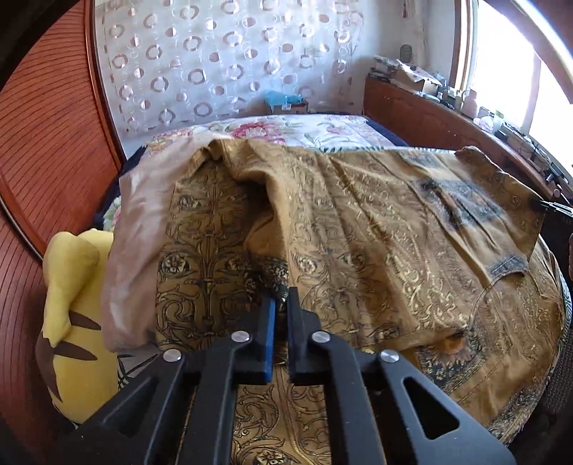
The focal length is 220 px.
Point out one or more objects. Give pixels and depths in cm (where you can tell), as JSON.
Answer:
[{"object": "dotted curtain", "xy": [229, 64], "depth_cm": 128.8}, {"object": "beige cloth", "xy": [136, 233], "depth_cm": 15.4}, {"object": "golden-brown patterned garment", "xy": [358, 229], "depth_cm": 18.9}, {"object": "yellow plush toy", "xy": [75, 315]}]

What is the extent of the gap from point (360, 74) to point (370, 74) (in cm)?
10.4

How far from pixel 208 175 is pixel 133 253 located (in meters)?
0.102

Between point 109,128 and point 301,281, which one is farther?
point 109,128

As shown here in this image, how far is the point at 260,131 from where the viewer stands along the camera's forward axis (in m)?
1.012

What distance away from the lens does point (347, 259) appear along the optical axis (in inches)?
6.76

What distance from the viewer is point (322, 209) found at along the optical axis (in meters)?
0.201

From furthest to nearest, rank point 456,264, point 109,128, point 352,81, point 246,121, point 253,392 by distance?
point 352,81 > point 246,121 > point 109,128 > point 456,264 > point 253,392

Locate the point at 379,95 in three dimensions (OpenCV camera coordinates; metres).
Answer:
(0.873, -1.291, 1.510)

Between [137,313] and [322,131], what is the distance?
1.149m

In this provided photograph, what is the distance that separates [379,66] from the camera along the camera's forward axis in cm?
135.5

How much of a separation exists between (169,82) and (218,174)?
175.9cm

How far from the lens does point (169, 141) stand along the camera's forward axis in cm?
91.2

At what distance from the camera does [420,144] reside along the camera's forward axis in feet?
4.256

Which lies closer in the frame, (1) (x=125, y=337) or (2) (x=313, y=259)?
(1) (x=125, y=337)

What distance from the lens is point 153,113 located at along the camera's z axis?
1.366 m

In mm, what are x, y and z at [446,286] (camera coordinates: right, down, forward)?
(143, 40, 149)

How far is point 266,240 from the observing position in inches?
4.99
